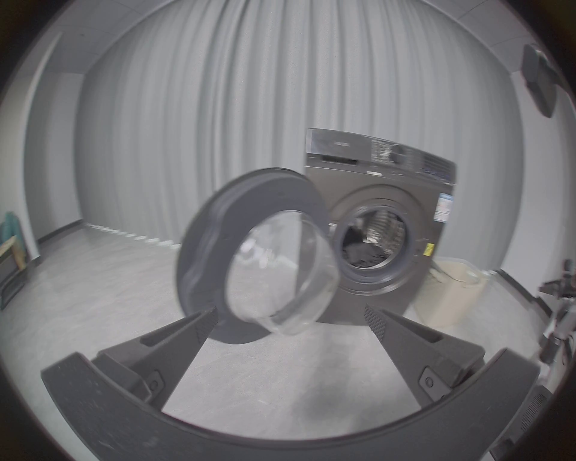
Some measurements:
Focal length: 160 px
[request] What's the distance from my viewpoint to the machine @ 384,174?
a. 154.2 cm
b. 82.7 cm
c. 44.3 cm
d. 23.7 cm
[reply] c
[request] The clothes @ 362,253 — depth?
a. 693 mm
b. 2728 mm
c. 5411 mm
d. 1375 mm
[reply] a
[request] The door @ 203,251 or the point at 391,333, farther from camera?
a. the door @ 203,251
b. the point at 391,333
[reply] a
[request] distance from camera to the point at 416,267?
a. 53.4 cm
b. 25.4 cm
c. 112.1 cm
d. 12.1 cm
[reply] a
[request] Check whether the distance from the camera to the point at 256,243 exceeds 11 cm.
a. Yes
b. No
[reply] a
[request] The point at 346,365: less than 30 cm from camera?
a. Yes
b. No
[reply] b
